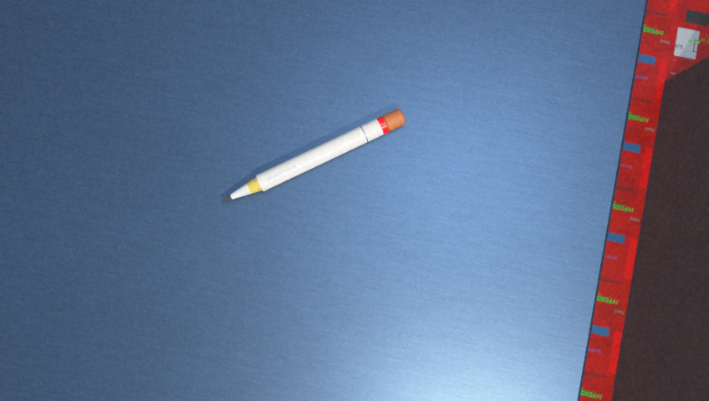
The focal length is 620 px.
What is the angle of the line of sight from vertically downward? 5 degrees.
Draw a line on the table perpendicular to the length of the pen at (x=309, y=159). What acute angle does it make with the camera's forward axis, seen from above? 26 degrees.
